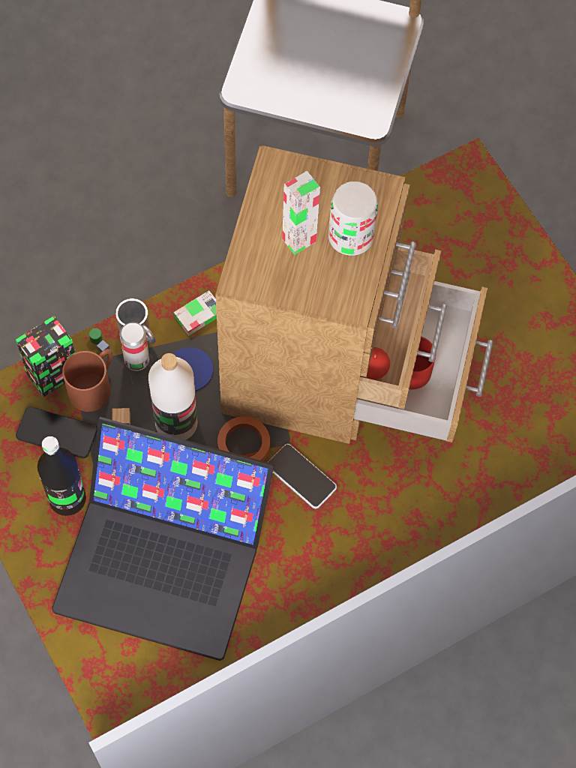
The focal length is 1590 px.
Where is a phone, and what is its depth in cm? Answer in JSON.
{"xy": [302, 476], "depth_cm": 324.4}
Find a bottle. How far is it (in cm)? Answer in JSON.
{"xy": [173, 397], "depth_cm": 306.2}
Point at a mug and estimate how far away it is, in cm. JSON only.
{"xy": [88, 379], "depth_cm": 332.4}
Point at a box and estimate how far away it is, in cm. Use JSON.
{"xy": [46, 355], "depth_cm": 316.2}
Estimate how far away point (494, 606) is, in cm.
371.0
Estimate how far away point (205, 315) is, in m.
3.371
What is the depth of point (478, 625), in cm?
381.2
